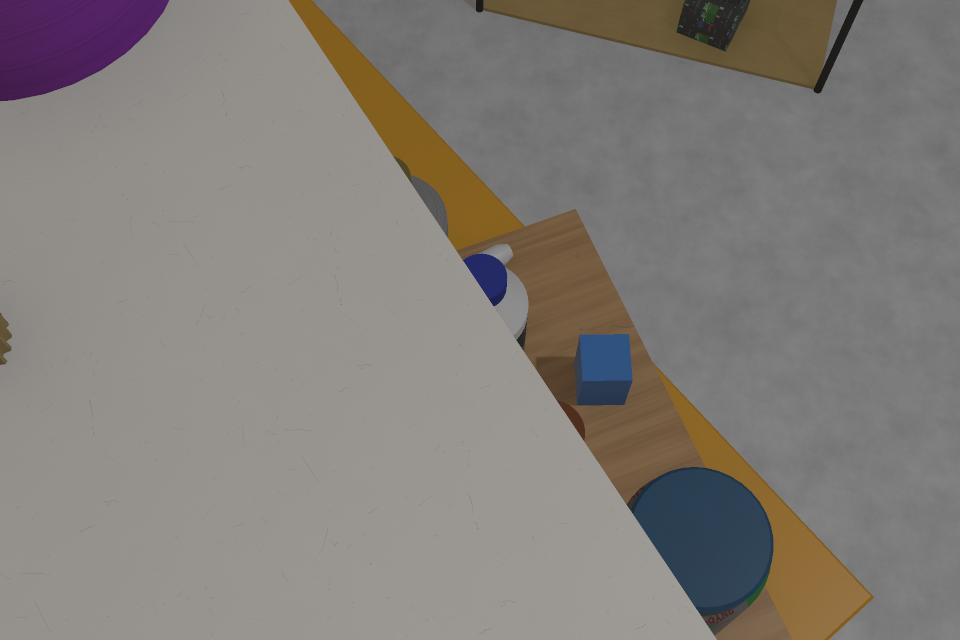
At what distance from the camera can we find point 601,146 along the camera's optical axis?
1867 millimetres

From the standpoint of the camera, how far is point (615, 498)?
30.0 centimetres

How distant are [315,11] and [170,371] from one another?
619mm

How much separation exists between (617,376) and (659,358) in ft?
3.356

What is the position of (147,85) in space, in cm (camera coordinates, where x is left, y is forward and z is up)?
(10.6, 35.6, 7.4)

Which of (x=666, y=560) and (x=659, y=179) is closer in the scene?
(x=666, y=560)

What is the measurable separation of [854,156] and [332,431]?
1.715 metres

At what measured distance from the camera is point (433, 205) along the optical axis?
0.661 metres

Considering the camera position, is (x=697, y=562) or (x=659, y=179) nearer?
(x=697, y=562)

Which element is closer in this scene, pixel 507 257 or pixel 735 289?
pixel 507 257

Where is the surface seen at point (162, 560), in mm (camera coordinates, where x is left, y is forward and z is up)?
(83, 292, -63)

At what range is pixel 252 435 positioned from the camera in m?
0.307

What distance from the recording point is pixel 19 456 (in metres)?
0.304

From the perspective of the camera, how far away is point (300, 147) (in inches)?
13.64

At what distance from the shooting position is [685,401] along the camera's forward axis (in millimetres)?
741

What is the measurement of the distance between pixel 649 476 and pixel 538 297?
145mm

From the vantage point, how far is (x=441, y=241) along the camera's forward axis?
1.091ft
